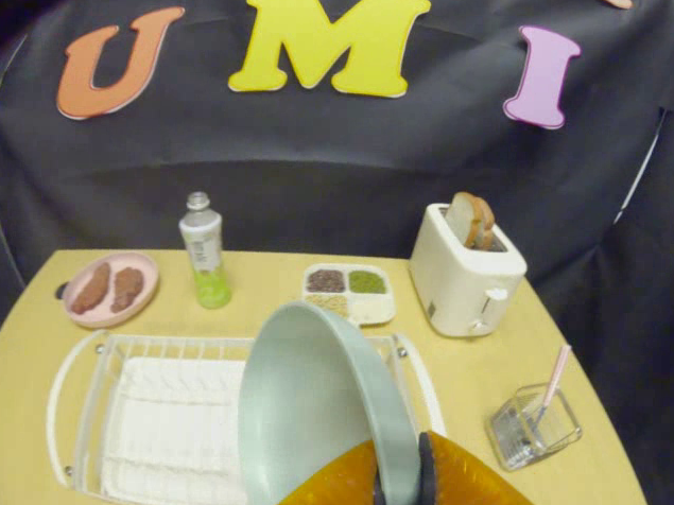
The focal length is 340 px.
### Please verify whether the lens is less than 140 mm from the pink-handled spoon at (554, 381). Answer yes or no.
No.

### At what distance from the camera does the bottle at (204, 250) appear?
The depth is 20.3 in.

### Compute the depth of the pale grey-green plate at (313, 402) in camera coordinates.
The camera is 8.1 in from the pale grey-green plate at (313, 402).

